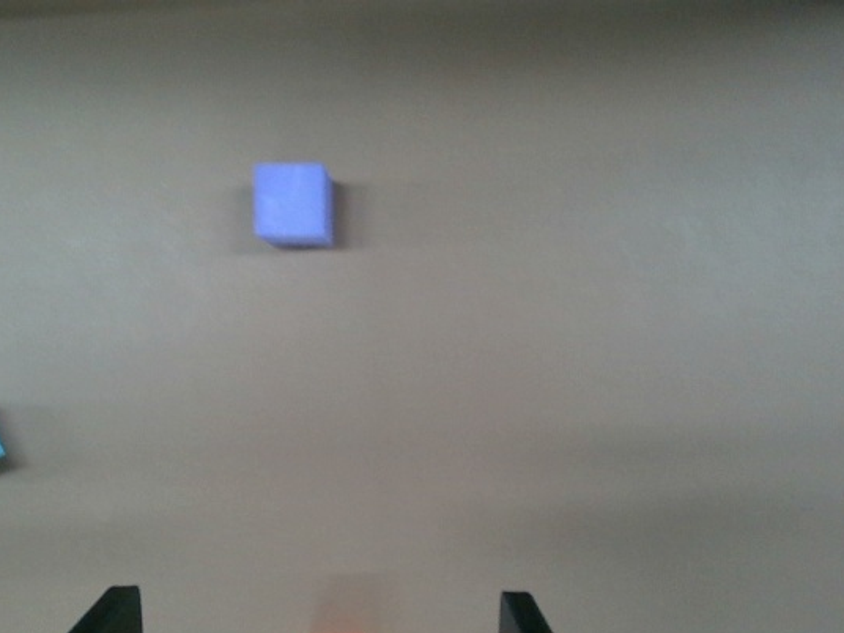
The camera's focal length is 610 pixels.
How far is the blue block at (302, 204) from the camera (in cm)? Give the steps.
True size ≈ 6.6 cm
Opposite edges: (255, 204), (333, 204)
Size in pixels = 333 − 255 = 78 px
Depth = focal length × true size / size in pixels = 610 × 6.6 / 78 = 51.6 cm
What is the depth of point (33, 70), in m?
0.573
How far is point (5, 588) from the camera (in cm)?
62.7
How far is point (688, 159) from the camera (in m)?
0.554
